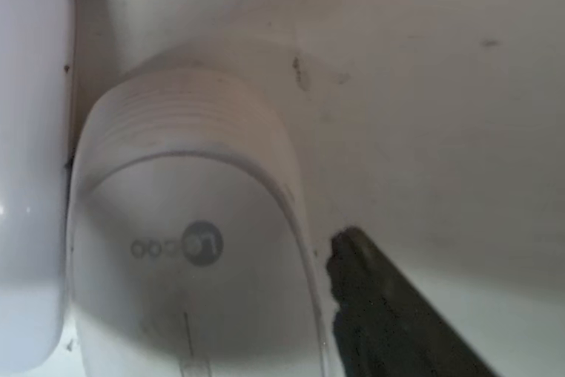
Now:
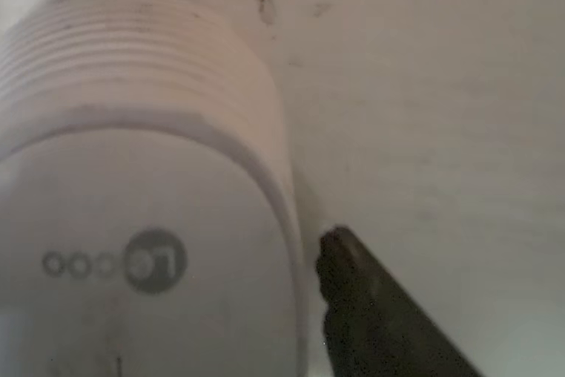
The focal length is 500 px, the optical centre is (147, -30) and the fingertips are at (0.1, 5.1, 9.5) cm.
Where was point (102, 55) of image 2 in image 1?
[161, 109]
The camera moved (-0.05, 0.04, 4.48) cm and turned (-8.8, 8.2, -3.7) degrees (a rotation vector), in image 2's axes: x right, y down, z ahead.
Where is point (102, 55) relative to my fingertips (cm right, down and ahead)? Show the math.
Match in image 1: (161, 109)
Lens distortion: small, but non-square pixels can throw off triangulation
Depth by eye ≈ 7.8 cm
Right of the camera = (x - centre x) * depth / focal length = (102 - 147) * 7.8 / 500 = -0.7 cm
Down from the camera = (y - centre y) * depth / focal length = (55 - (-30)) * 7.8 / 500 = 1.3 cm
From the fingertips = (right, down, depth) - fingertips = (-0.7, 1.3, 7.8) - (0.1, 5.1, 9.5) = (-0.8, -3.8, -1.7) cm
Between the fingers? no
